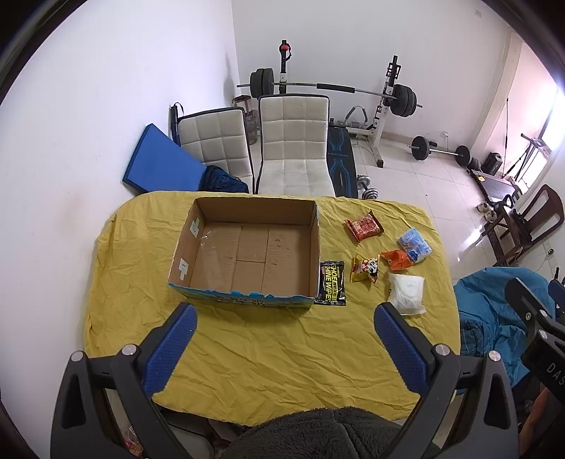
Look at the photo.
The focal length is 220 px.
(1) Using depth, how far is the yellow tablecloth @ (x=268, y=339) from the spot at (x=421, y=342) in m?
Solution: That's roughly 0.450m.
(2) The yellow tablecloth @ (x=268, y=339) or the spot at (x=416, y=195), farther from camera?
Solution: The spot at (x=416, y=195).
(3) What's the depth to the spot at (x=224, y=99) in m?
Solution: I'd say 1.531m.
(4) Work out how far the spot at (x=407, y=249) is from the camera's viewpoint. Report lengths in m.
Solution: It's 0.577m away.
